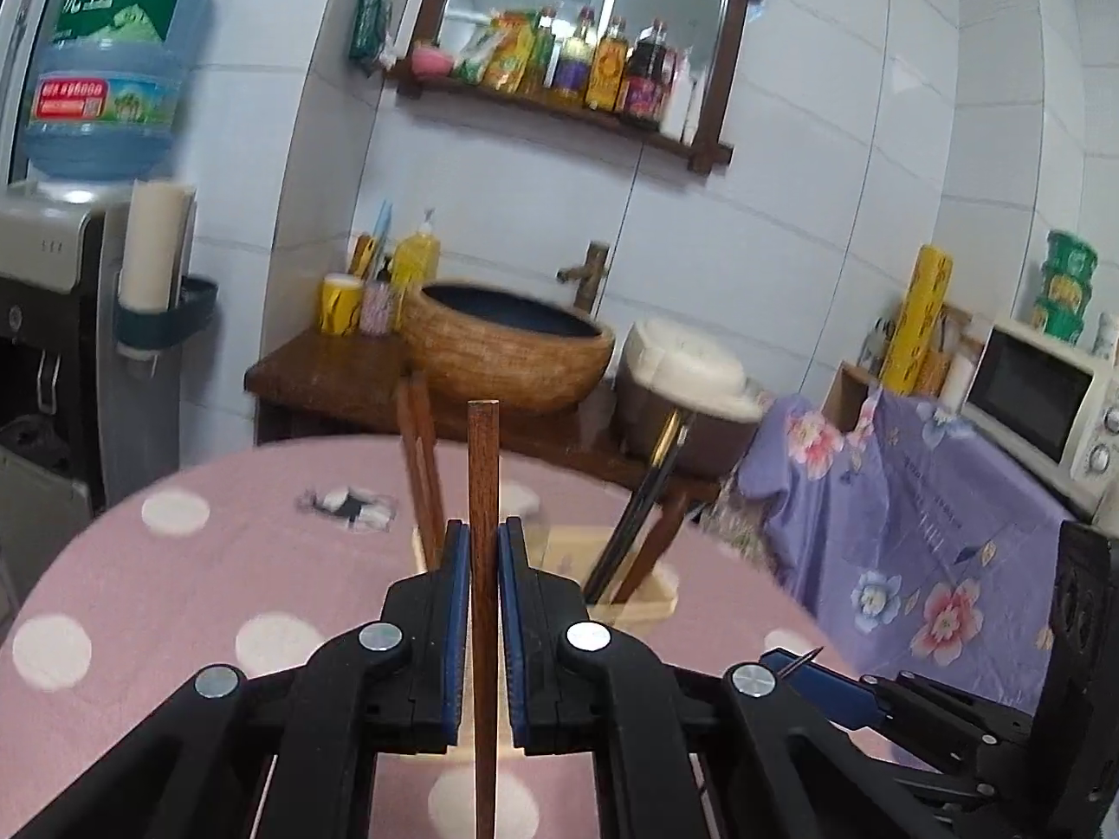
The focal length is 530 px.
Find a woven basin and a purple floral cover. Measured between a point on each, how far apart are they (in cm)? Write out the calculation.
Woven basin: at (481, 344), depth ≈ 77.8 cm
Purple floral cover: at (904, 531), depth ≈ 79.1 cm
Offset in the image plane ≈ 91.1 cm
Depth offset = 79.1 - 77.8 = 1.3 cm
Total distance = √(offset in the image plane² + depth offset²) = √(91.1² + 1.3²) = 91.1 cm
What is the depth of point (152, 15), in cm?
46.9
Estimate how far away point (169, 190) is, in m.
0.542
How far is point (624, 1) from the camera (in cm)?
91.1
